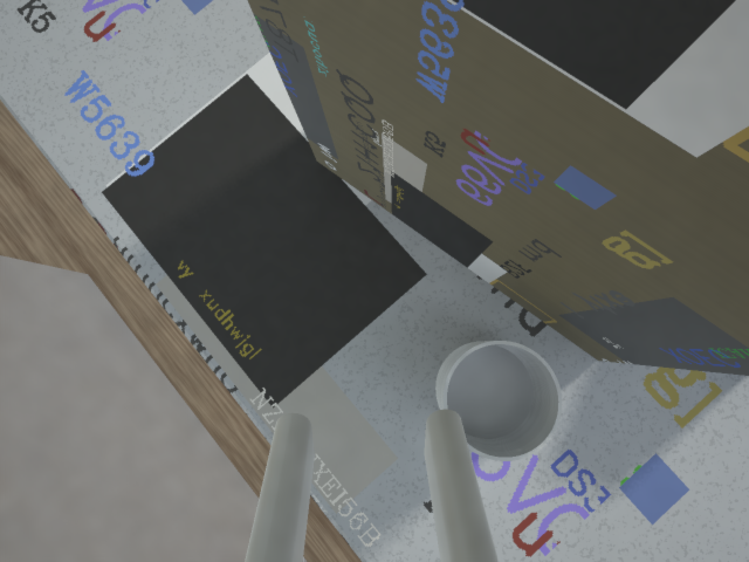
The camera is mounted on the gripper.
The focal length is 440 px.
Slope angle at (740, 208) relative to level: 90 degrees
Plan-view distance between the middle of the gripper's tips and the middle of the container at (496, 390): 3.8 cm
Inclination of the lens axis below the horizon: 82 degrees
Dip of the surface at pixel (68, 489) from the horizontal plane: 90 degrees
